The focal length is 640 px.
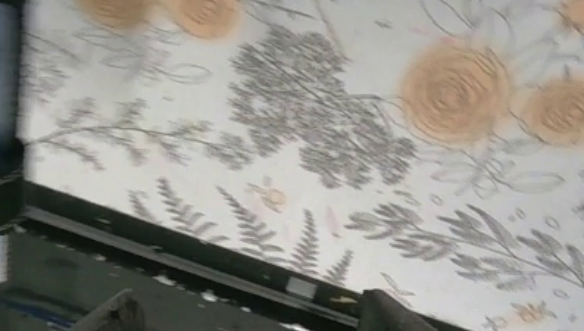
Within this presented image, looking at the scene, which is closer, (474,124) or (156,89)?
(474,124)

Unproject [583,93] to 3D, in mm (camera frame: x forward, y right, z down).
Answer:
(243, 107, -26)

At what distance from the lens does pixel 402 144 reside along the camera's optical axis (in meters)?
0.269

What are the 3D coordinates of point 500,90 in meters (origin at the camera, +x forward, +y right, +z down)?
(0.250, 0.079, -0.028)

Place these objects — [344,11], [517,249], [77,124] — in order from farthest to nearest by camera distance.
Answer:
[77,124] > [517,249] > [344,11]

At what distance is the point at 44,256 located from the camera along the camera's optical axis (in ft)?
1.147

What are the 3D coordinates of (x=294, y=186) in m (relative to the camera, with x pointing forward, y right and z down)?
(0.290, 0.001, 0.010)

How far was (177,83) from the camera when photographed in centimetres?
28.2

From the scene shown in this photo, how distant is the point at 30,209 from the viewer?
34.1cm

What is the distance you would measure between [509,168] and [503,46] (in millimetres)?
50

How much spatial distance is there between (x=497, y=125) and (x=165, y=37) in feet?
0.462

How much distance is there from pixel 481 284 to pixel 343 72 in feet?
0.380

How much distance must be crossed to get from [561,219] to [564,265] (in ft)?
0.075

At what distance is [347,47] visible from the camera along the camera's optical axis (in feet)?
0.841

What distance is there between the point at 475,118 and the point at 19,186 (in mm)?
173

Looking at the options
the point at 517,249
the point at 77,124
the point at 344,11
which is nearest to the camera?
the point at 344,11

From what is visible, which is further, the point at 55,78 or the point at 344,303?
the point at 344,303

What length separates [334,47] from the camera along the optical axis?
10.14 inches

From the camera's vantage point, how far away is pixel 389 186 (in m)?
0.279

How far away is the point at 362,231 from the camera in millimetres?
293

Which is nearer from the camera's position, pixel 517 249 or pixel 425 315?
pixel 517 249

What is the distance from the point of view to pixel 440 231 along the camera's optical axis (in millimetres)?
283

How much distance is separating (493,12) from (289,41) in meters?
0.077
